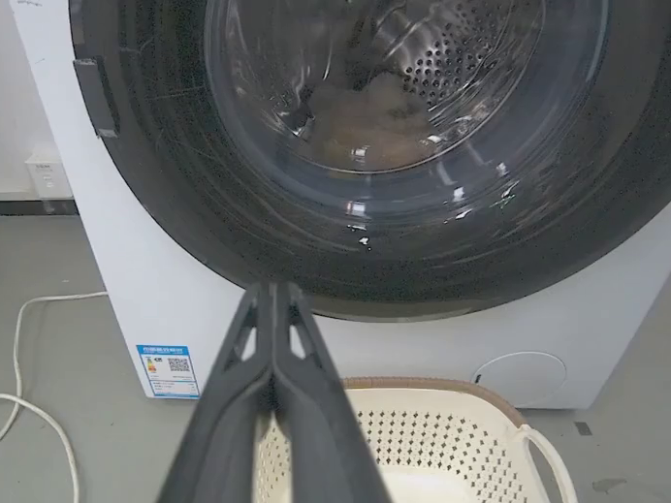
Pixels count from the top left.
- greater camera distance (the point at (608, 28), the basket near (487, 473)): the basket near (487, 473)
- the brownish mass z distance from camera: 0.460 m
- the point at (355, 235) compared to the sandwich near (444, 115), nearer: not found
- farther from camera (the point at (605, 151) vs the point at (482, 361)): the point at (482, 361)
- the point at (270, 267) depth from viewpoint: 0.455 m
